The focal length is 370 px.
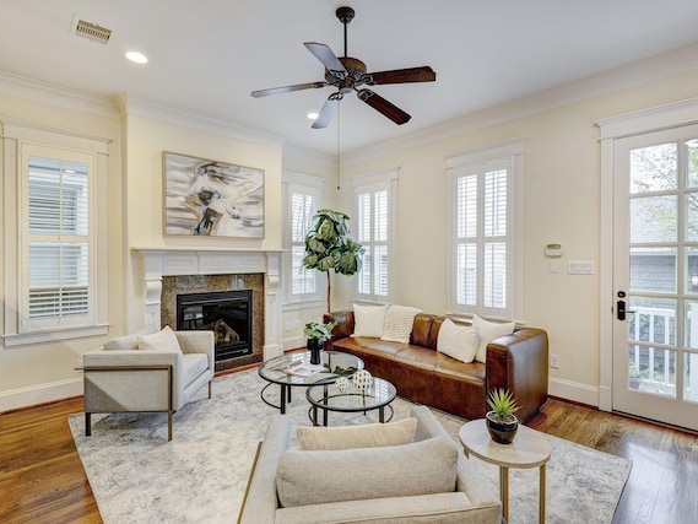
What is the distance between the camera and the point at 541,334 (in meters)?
3.31

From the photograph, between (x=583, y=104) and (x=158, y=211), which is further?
(x=158, y=211)

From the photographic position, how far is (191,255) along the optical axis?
13.9 ft

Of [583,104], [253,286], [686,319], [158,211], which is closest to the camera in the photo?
[686,319]

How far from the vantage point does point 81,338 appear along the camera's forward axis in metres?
3.80

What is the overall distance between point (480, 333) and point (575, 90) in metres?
2.44

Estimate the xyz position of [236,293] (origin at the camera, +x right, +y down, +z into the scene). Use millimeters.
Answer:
(-1411, 401, 4691)

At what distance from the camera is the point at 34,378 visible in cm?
360

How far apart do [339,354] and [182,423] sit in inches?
57.8

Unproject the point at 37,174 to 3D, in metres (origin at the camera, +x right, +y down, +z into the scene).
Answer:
(-2.91, -0.82, 3.57)

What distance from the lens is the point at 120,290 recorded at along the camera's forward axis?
397 cm

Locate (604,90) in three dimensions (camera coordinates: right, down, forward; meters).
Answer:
(2.28, -1.54, 3.19)

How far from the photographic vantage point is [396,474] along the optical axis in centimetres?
112

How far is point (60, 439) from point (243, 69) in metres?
3.31

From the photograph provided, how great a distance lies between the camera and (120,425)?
10.1 feet

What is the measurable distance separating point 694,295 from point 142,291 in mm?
5005

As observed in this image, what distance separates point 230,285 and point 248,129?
1944mm

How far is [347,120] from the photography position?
436 centimetres

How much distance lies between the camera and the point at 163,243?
13.3ft

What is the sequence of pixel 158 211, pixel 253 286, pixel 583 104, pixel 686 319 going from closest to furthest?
pixel 686 319 → pixel 583 104 → pixel 158 211 → pixel 253 286

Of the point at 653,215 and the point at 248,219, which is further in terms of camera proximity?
the point at 248,219

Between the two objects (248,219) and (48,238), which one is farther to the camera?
(248,219)

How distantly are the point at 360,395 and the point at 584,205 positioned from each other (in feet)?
8.73
